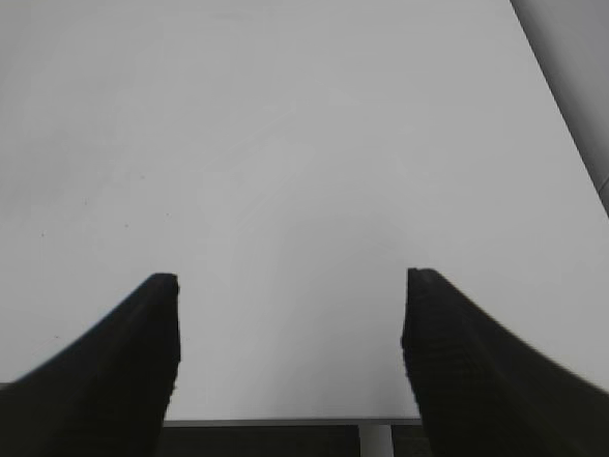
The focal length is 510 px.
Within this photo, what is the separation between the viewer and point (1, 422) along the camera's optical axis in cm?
6.6

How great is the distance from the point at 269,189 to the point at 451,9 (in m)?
0.313

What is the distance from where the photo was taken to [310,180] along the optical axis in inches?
16.94

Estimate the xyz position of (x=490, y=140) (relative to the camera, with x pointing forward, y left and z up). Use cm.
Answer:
(45.5, -16.6, 7.9)

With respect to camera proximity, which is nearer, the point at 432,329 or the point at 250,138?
the point at 432,329

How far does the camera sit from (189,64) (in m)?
0.509

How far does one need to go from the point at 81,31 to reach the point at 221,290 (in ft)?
1.156

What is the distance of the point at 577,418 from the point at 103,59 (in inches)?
21.42

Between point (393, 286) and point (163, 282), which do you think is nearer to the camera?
point (163, 282)

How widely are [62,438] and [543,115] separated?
19.51 inches

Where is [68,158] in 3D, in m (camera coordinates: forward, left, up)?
(0.443, 0.206, 0.062)

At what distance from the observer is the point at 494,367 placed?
0.080 metres

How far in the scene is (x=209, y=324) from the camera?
36.2 cm

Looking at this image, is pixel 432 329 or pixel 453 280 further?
pixel 453 280

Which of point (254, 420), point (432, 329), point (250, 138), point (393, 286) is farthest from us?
point (250, 138)

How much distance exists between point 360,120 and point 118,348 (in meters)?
0.409

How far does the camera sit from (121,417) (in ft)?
0.282

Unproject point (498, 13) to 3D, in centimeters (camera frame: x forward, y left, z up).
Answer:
(55.4, -21.3, 23.6)

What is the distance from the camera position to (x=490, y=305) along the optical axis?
1.213ft

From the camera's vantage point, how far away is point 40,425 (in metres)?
0.065

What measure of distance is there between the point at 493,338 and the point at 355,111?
407 mm

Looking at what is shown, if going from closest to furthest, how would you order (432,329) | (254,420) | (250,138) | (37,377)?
(37,377) < (432,329) < (254,420) < (250,138)

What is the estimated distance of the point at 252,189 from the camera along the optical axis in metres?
0.426
